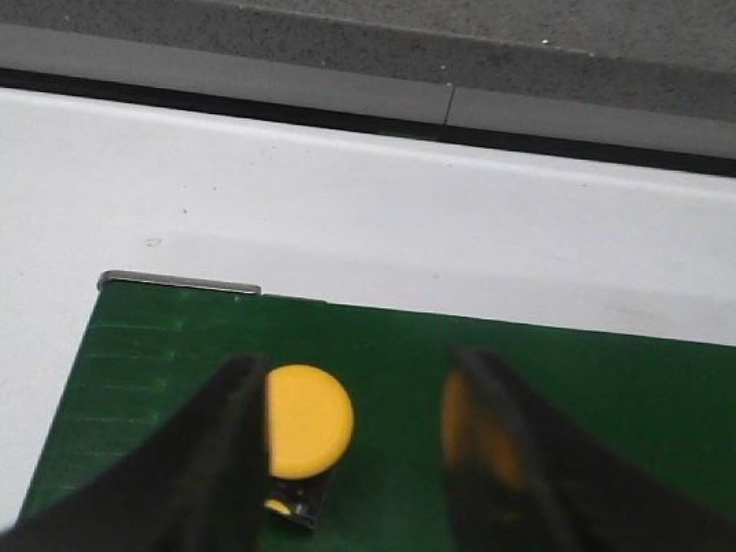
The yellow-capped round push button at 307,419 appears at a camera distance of 244 mm.
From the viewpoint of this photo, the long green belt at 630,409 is 314 mm away.
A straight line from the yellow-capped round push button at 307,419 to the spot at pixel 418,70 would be 272 mm long.
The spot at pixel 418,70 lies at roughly 435 mm from the camera.
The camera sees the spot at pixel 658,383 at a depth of 322 mm.
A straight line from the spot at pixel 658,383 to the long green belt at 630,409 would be 21 mm long.
